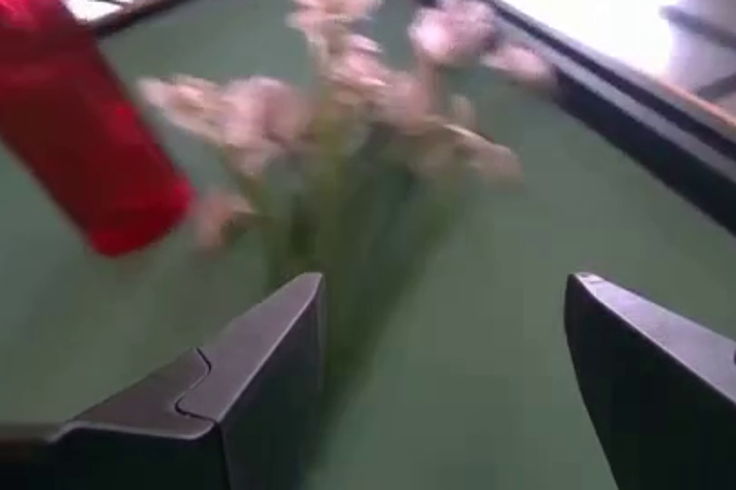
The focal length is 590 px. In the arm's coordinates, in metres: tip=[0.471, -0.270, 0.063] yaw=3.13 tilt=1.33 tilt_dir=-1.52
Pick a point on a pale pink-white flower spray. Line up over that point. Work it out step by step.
Pale pink-white flower spray: at (369, 82)
Going straight down, the gripper lands at: (500, 471)
Gap right in the image ≈ -0.026 m
Gap up in the image ≈ 0.135 m
Image right, in the arm's axes = (cos(yaw), sin(yaw)) = (cos(3.13), sin(3.13)) = (-1.000, 0.012)
Image up, in the arm's axes = (-sin(yaw), cos(yaw)) = (-0.012, -1.000)
Move = gap right · image right + gap up · image up = -0.026 · (-1.000, 0.012) + 0.135 · (-0.012, -1.000) = (0.024, -0.135) m
Target = tip + move = (0.471, -0.270) + (0.024, -0.135) = (0.495, -0.405) m
Distance to move = √(0.024² + (-0.135)²) = 0.137 m
Lined up to begin with (within 0.02 m)? 0.137 ≥ 0.02, so no
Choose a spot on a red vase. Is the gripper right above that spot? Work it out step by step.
Red vase: at (55, 82)
Going straight down, the gripper lands at: (500, 471)
Gap right in the image ≈ -0.134 m
Gap up in the image ≈ 0.119 m
Image right, in the arm's axes = (cos(yaw), sin(yaw)) = (cos(3.13), sin(3.13)) = (-1.000, 0.012)
Image up, in the arm's axes = (-sin(yaw), cos(yaw)) = (-0.012, -1.000)
Move = gap right · image right + gap up · image up = -0.134 · (-1.000, 0.012) + 0.119 · (-0.012, -1.000) = (0.133, -0.121) m
Target = tip + move = (0.471, -0.270) + (0.133, -0.121) = (0.604, -0.391) m
Distance to move = √(0.133² + (-0.121)²) = 0.180 m
Lined up (within 0.02 m)? 0.180 ≥ 0.02, so no
